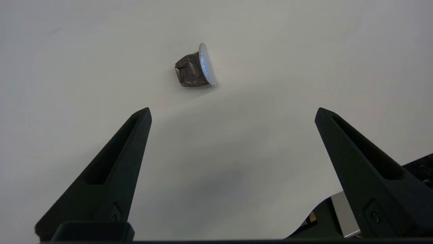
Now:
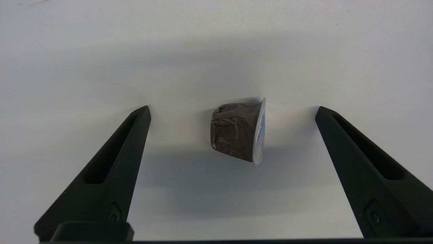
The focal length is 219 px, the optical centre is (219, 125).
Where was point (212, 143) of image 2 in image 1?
[181, 83]
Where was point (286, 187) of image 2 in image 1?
[246, 108]
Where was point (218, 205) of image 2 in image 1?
[204, 137]
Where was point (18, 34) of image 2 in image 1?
[45, 54]
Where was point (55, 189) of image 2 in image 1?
[86, 159]
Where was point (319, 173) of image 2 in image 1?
[265, 89]
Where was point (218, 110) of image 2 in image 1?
[177, 62]
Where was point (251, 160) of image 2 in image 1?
[208, 82]
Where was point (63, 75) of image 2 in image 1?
[76, 72]
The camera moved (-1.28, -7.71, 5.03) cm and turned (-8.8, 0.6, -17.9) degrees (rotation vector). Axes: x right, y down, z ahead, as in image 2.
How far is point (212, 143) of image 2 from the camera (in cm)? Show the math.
Same point in image 1: (181, 83)
Lens distortion: small
With the camera's turn undone = (181, 83) rotated by (8.8, -0.6, 17.9) degrees = (198, 37)
Parallax in y = 37 - 143 = -106 px
Pixels from centre = 37 - 125 = -88 px
Depth = (focal length * move down - pixels from centre * move ahead) / parallax = (219 * (-7.71) - (-88) * 5.03) / (-106) = (-1688.49 - (-442.64)) / (-106) = -1245.85 / (-106) = 11.8 cm
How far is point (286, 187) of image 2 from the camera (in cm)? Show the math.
Same point in image 1: (246, 108)
Lens distortion: small
With the camera's turn undone = (246, 108) rotated by (8.8, -0.6, 17.9) degrees = (254, 83)
Parallax in y = 83 - 187 = -104 px
Pixels from centre = 83 - 125 = -42 px
Depth = (focal length * move down - pixels from centre * move ahead) / parallax = (219 * (-7.71) - (-42) * 5.03) / (-104) = (-1688.49 - (-211.26)) / (-104) = -1477.23 / (-104) = 14.2 cm
